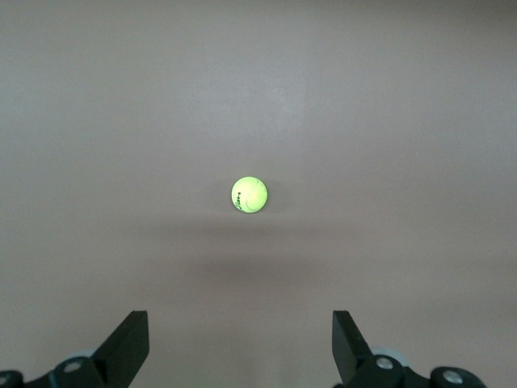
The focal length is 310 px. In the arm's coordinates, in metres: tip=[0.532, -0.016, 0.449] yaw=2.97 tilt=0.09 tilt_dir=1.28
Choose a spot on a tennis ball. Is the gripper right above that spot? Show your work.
Tennis ball: pixel (248, 191)
Going straight down, the gripper lands at: (257, 192)
Error right in the image ≈ -0.017 m
Error up in the image ≈ 0.003 m
Image right, in the arm's axes = (cos(yaw), sin(yaw)) = (cos(2.97), sin(2.97)) = (-0.985, 0.171)
Image up, in the arm's axes = (-sin(yaw), cos(yaw)) = (-0.171, -0.985)
Move = error right * image right + error up * image up = -0.017 * (-0.985, 0.171) + 0.003 * (-0.171, -0.985) = (0.016, -0.006) m
Target = tip + move = (0.532, -0.016) + (0.016, -0.006) = (0.548, -0.022) m
Distance to move = sqrt(0.016^2 + (-0.006)^2) = 0.017 m
Lined up (within 0.02 m)? 0.017 < 0.02, so yes
